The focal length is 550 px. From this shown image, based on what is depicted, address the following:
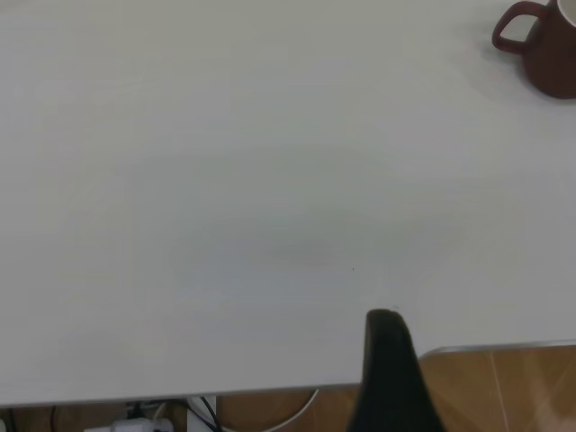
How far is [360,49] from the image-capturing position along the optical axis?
1.897 feet

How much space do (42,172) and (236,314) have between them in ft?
0.761

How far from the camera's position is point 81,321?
0.464m

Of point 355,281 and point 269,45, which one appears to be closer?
point 355,281

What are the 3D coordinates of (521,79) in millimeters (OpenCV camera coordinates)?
(229, -144, 560)

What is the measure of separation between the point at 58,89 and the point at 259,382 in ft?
1.168

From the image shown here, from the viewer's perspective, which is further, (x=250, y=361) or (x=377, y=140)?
(x=377, y=140)

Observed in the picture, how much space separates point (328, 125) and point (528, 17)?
0.253 meters

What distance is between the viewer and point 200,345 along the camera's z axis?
45.5 centimetres

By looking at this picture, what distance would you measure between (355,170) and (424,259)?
0.348 ft

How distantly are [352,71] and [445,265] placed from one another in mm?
223

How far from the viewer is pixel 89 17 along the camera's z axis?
60.0 centimetres

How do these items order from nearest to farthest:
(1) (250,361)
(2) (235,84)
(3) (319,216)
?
(1) (250,361)
(3) (319,216)
(2) (235,84)

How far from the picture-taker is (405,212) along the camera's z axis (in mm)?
501

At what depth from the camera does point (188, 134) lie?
537 mm

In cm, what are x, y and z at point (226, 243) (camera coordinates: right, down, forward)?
(-6.0, 1.9, 49.0)

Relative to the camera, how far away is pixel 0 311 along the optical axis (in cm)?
46.8

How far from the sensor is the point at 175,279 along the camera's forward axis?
0.478 m

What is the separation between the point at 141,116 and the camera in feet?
1.791

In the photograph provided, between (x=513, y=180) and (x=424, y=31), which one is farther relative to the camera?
(x=424, y=31)

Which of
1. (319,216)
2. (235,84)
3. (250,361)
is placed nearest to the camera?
(250,361)

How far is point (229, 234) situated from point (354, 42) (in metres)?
0.250

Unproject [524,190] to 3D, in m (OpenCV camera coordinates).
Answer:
(0.211, -0.030, 0.509)
